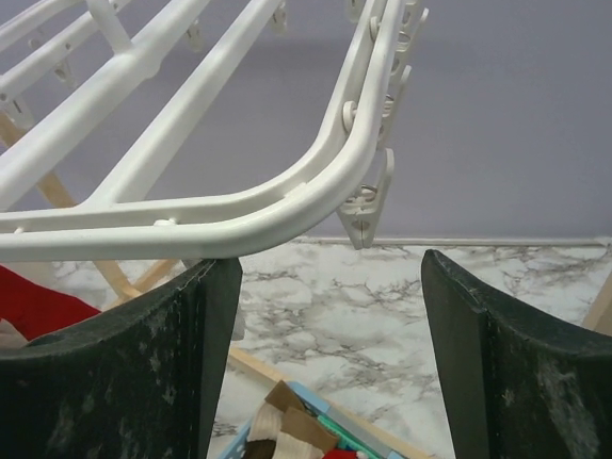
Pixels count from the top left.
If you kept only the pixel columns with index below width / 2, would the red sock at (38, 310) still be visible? yes
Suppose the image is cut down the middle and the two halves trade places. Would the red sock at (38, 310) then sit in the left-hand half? no
